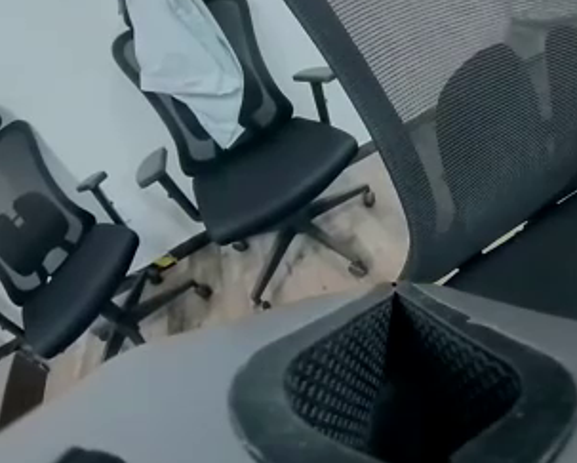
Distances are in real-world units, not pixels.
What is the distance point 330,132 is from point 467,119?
2.338ft

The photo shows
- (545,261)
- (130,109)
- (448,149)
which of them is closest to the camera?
(448,149)

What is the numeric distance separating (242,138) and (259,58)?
0.311 metres

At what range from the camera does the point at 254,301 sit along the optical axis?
1084 mm

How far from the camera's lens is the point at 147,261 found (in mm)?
1558

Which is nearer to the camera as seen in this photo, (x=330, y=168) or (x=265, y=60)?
(x=330, y=168)

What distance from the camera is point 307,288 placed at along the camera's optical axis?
3.644 feet

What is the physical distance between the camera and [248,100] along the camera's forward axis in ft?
3.383

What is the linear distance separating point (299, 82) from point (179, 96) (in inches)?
19.77

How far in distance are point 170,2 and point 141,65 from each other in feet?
0.777

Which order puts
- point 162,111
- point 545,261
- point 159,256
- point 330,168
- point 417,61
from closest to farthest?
point 417,61, point 545,261, point 330,168, point 162,111, point 159,256

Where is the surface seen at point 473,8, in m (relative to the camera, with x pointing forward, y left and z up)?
(0.185, -0.171, 0.217)

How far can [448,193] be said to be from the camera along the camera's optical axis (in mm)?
267

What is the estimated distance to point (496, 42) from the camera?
0.197m

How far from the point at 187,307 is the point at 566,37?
4.893 feet

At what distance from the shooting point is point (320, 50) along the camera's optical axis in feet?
0.717

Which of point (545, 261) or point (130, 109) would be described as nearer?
point (545, 261)

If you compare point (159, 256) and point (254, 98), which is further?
point (159, 256)

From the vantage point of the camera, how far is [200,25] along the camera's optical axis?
0.871m

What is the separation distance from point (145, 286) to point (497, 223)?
1.621 meters

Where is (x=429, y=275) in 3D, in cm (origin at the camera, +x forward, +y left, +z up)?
(32.8, -16.4, -6.0)

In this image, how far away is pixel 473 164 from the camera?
255 millimetres

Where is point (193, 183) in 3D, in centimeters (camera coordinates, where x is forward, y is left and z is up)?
(105.7, 33.9, 15.5)
